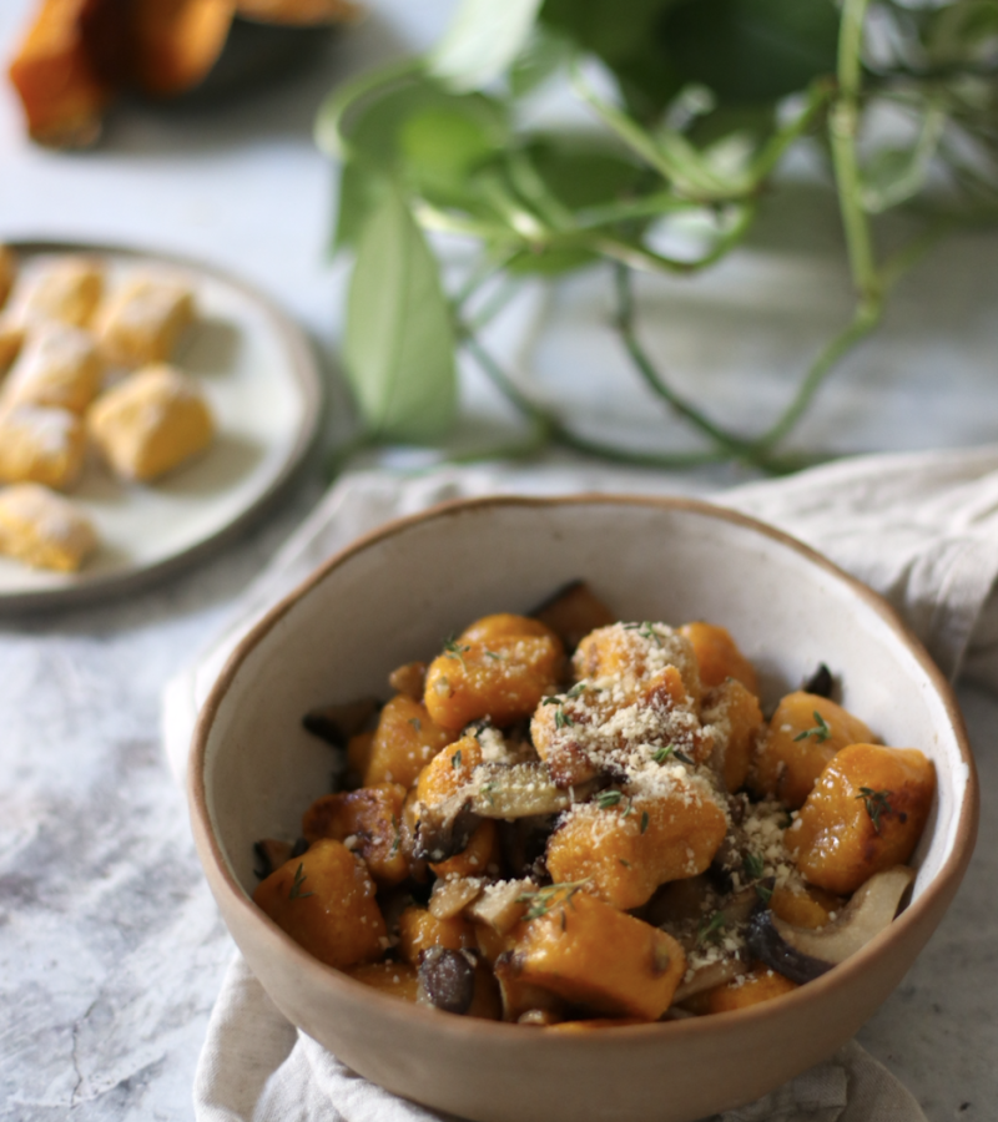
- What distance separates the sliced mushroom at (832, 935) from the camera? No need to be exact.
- 38 centimetres.
